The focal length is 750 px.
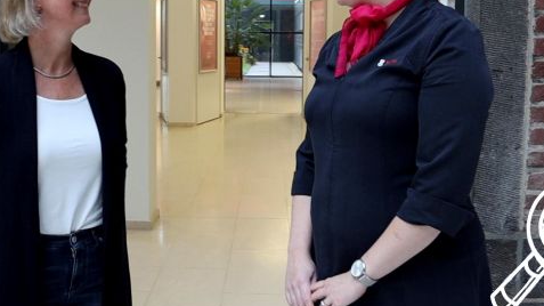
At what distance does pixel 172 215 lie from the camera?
20.8ft

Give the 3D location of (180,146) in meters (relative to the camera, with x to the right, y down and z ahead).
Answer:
(-1.23, -0.09, 10.07)

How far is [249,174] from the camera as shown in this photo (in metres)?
8.19

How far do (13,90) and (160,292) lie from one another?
2.72 meters

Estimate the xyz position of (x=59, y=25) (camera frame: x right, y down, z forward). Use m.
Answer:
(-0.59, -0.35, 2.03)

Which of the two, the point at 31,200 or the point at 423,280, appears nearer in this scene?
the point at 423,280

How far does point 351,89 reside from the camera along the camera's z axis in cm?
162

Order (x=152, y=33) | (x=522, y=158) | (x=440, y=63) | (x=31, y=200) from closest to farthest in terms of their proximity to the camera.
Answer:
(x=440, y=63)
(x=31, y=200)
(x=522, y=158)
(x=152, y=33)

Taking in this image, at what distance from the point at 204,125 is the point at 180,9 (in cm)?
193

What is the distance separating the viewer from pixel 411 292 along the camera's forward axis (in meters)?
1.63

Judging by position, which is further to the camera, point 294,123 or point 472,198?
point 294,123

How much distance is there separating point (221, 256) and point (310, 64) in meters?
7.24

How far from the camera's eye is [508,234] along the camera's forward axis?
2.72 m

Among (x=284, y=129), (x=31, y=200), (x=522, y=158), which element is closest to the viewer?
(x=31, y=200)

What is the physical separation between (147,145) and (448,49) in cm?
448

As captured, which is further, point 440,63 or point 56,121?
point 56,121

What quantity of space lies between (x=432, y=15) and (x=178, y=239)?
427 centimetres

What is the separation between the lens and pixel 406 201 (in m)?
1.56

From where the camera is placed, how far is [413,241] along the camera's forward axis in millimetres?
1564

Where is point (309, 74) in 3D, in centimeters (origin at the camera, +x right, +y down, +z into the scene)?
(60, -127, 1214)

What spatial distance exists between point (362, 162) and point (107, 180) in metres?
0.81

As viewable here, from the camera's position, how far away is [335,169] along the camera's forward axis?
1.67 metres

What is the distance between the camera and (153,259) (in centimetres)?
510
